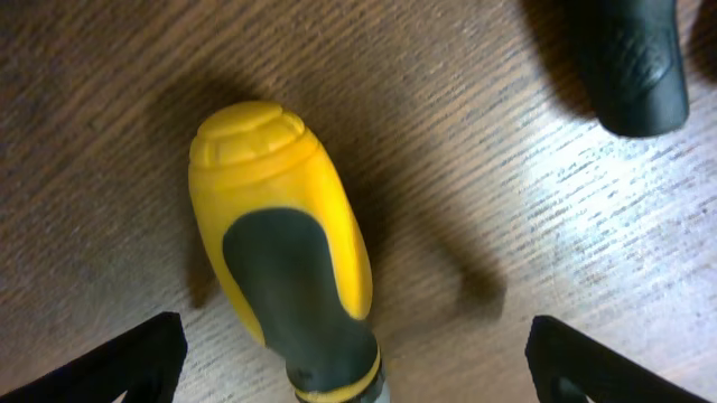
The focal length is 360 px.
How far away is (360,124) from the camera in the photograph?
84 millimetres

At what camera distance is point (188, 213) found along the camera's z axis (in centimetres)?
9.1

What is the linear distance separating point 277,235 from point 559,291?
0.277ft

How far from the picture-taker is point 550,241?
0.10 metres

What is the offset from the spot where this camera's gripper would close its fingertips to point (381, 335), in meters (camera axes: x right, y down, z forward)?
(0.008, 0.005, 0.013)

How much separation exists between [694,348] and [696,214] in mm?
50

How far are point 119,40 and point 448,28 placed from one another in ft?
0.23

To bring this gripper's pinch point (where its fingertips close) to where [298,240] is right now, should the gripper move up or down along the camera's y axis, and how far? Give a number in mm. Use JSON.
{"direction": "up", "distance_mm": 27}

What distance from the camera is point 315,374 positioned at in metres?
0.08

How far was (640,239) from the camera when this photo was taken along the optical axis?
0.10 metres

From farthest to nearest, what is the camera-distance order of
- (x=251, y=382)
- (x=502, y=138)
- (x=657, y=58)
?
(x=251, y=382)
(x=502, y=138)
(x=657, y=58)

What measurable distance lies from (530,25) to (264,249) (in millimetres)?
72

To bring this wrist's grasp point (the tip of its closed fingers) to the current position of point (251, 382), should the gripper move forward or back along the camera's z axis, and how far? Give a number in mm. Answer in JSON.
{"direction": "forward", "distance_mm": 19}

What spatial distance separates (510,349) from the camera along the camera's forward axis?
11.2cm

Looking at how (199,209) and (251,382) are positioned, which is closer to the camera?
(199,209)

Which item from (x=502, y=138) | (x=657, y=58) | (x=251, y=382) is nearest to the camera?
(x=657, y=58)

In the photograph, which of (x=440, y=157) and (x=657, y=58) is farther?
(x=440, y=157)

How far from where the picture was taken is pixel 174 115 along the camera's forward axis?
0.269 feet

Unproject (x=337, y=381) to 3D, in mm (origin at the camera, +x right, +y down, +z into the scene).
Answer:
(-4, 41, 82)

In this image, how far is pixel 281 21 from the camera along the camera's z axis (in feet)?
0.25

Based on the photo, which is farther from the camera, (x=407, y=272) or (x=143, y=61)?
(x=407, y=272)

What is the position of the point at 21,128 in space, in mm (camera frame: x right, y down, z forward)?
(-76, -16, 82)

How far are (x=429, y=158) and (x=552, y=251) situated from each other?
45 millimetres

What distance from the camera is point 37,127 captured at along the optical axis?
0.08 m

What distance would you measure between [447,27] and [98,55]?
2.94 inches

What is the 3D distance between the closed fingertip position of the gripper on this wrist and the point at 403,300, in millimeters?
18

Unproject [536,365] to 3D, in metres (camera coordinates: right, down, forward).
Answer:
(0.046, 0.042, 0.091)
